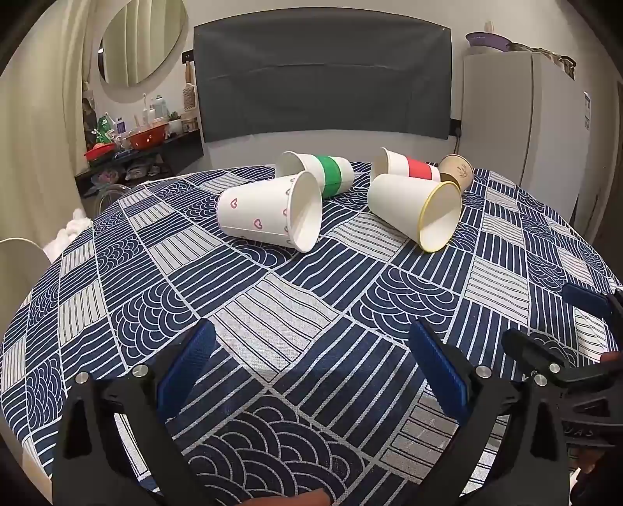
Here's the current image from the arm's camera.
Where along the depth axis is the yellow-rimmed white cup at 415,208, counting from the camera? I'd say 0.196 m.
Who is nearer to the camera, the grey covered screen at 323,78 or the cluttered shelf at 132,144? Should be the cluttered shelf.
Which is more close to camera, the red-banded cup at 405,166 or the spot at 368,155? That's the red-banded cup at 405,166.
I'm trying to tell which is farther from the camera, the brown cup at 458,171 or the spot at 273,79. Probably the spot at 273,79.
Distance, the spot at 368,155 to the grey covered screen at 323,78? About 0.395 m.
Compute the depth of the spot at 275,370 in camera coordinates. That's 0.131 m.
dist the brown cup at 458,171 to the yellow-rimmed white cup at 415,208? Estimated: 0.184 m.
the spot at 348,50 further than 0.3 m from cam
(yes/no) Yes.
